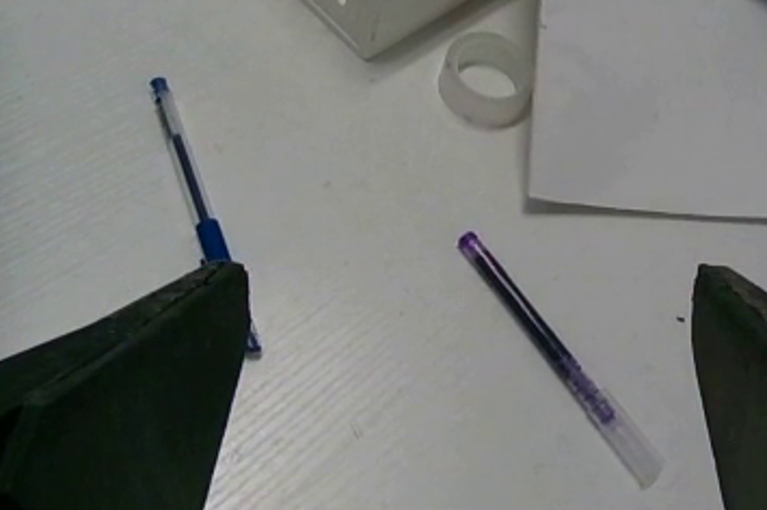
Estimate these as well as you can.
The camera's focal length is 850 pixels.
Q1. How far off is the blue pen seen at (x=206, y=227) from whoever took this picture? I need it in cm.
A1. 38.1 centimeters.

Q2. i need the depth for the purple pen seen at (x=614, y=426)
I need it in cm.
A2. 39.1 centimeters.

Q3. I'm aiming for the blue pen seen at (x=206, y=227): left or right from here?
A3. Left.

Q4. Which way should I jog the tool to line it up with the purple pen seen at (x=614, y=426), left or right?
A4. Right.

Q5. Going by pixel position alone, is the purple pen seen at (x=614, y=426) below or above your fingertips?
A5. Below.

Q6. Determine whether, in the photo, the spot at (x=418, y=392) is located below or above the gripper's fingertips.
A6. Below.

